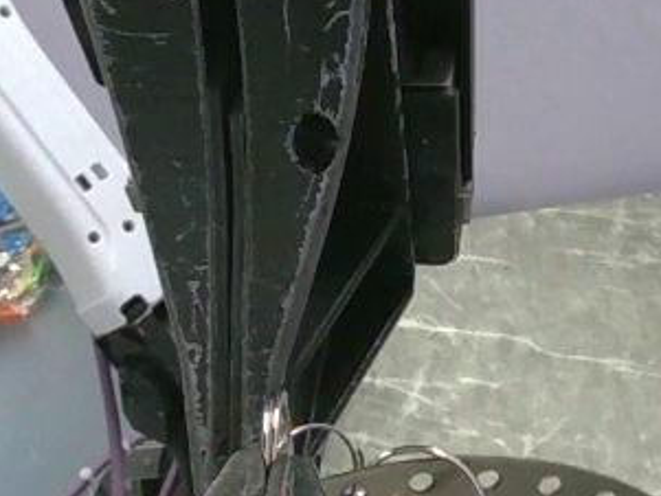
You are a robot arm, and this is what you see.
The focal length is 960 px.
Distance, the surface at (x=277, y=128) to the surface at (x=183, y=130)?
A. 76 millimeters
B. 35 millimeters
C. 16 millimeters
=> C. 16 millimeters
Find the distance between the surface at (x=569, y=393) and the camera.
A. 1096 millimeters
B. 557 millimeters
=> B. 557 millimeters
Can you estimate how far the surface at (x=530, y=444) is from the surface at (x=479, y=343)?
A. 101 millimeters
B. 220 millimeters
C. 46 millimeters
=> A. 101 millimeters
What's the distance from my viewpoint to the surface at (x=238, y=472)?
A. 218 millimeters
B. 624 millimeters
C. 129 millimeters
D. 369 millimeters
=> C. 129 millimeters
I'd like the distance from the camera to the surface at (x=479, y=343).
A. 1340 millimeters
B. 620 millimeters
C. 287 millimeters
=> B. 620 millimeters
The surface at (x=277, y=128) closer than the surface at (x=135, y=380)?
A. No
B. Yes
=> B. Yes
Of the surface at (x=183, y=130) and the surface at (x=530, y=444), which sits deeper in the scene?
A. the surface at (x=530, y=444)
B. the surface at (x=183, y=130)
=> A. the surface at (x=530, y=444)
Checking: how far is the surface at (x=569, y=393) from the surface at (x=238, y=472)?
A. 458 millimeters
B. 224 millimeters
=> A. 458 millimeters
